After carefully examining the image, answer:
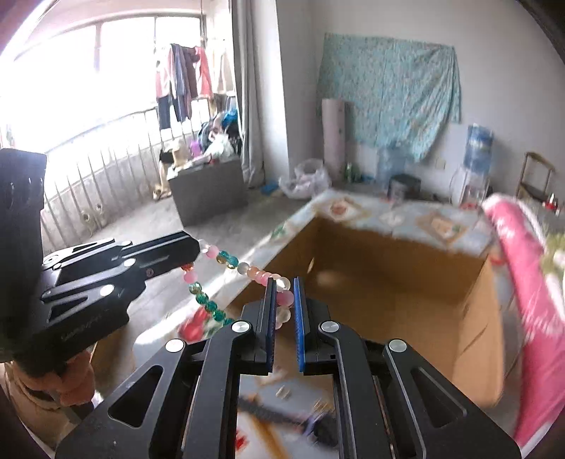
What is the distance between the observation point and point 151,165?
2045mm

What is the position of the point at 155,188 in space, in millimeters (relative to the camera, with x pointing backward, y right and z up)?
(-2108, -1508, 497)

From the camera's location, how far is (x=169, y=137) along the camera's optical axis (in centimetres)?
209.2

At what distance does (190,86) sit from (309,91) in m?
1.14

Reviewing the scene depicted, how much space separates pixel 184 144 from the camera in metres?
1.59

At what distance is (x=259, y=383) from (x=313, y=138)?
6.794 feet

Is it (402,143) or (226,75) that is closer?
(402,143)

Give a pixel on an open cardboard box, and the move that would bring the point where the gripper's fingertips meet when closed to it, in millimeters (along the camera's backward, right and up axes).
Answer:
[388,290], offset (-180, 158, -55)

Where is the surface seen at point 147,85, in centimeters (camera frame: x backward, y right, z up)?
(-157.5, -153.0, 158.9)

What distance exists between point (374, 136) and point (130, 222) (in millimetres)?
2421

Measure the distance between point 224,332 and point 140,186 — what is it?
2.61 m

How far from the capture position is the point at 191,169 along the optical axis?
1.39m

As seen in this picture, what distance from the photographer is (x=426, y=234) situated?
42.6 centimetres

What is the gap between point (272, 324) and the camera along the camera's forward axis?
84 millimetres

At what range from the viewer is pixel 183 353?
0.207ft

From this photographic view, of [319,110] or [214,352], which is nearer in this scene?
[214,352]

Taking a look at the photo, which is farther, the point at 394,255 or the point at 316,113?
the point at 316,113

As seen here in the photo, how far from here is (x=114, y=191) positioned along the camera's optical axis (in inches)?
70.08
